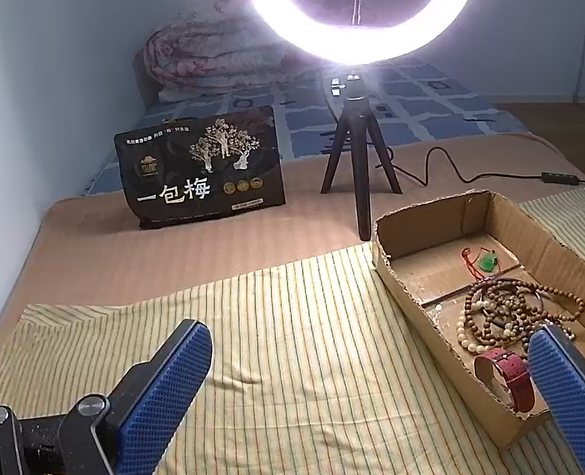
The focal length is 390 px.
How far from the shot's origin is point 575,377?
2.80 inches

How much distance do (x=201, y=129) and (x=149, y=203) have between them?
0.133 meters

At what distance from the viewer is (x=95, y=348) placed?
0.383 m

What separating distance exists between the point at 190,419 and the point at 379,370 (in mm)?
177

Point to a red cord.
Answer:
[485, 264]

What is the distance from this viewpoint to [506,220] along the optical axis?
40.0 cm

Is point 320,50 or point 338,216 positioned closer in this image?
point 320,50

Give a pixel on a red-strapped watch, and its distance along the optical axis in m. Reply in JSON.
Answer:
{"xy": [509, 374], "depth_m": 0.231}

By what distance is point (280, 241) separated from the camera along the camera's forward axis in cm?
50.1

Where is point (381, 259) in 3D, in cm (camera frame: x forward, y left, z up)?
(36.4, -8.5, -2.2)

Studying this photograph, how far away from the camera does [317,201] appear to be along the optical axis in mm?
569

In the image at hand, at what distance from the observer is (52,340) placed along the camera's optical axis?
39.1 centimetres

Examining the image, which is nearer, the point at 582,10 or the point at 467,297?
the point at 467,297

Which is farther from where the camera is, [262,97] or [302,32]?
[262,97]

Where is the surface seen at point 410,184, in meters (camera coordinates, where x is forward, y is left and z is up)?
(0.575, -0.183, 0.083)

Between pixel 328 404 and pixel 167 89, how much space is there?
1110mm

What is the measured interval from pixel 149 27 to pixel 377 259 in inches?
46.84

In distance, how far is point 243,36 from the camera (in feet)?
3.491

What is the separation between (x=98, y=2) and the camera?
0.772 metres

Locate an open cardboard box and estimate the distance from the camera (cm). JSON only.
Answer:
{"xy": [564, 252], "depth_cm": 32.1}
